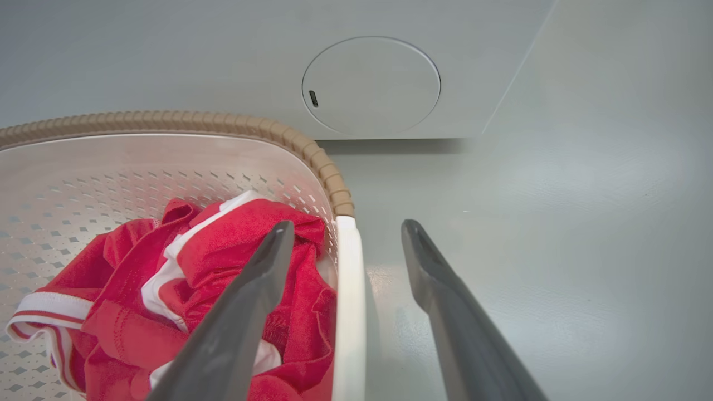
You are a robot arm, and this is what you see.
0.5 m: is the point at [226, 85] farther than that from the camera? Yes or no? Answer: No
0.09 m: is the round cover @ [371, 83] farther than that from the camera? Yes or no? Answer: Yes
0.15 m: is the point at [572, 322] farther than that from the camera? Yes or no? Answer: Yes
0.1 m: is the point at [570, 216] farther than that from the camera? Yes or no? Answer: Yes
